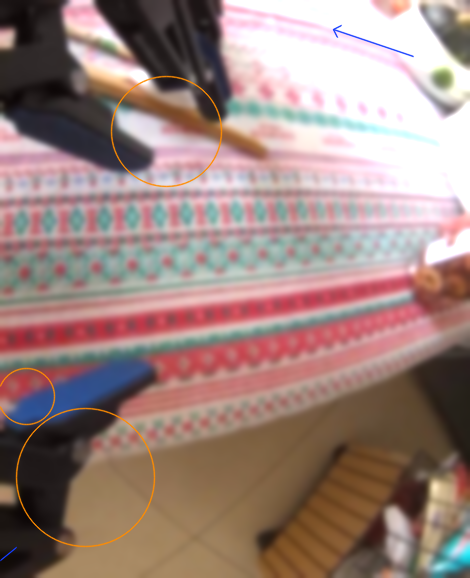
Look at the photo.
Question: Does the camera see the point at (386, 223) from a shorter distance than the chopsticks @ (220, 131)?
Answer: No

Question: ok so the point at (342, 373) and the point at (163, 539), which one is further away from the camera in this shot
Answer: point at (163, 539)

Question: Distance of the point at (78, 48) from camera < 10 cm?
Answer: No

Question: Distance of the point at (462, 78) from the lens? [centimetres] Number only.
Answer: 30.7

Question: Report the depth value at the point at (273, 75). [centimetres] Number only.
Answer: 27.7

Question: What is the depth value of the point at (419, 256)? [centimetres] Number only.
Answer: 28.6

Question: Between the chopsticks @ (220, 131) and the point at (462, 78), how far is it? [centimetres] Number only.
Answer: 35.0

